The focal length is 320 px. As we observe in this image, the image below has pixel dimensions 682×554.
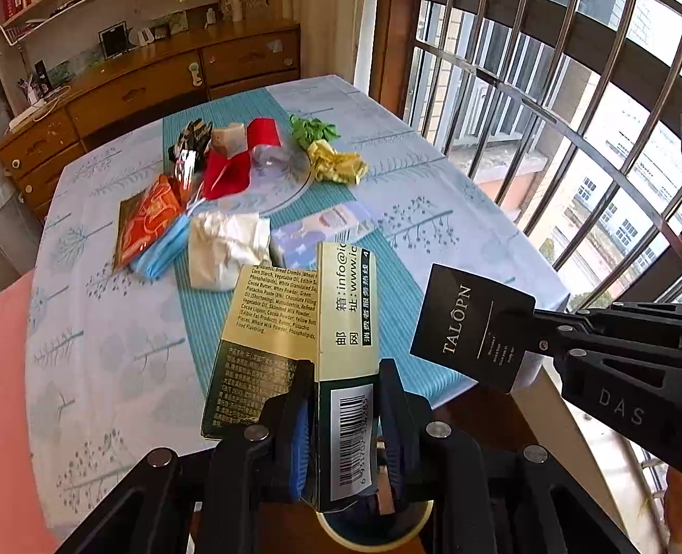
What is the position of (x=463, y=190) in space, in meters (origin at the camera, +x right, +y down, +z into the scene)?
(0.168, -0.120, 0.409)

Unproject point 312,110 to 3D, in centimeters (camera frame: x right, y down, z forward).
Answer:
(-5.2, -30.7, 53.2)

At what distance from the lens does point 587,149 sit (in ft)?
1.484

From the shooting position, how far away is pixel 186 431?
0.223m

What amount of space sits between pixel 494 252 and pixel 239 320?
308 millimetres

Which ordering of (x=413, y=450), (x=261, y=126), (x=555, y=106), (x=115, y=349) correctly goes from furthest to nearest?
(x=555, y=106), (x=261, y=126), (x=115, y=349), (x=413, y=450)

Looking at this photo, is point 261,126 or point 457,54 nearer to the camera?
point 261,126

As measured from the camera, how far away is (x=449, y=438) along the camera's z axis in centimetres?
7.5

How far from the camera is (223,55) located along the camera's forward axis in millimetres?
833

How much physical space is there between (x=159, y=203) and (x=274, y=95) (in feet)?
1.256

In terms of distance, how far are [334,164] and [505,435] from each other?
35.50 inches

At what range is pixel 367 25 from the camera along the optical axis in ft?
2.157

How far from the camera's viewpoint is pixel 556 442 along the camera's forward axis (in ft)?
2.049

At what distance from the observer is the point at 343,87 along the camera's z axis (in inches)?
23.73

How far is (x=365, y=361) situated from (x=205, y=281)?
236 millimetres

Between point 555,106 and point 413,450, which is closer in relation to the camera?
point 413,450

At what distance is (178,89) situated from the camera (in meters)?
0.853

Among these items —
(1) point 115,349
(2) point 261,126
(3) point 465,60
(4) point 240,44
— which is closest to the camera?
(1) point 115,349

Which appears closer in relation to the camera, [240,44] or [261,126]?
[261,126]

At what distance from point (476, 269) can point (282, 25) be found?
1064 mm

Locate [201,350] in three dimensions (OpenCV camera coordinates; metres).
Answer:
(-0.127, 0.066, 0.267)

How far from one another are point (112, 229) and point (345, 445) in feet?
1.391

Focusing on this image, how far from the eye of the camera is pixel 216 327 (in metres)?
0.281
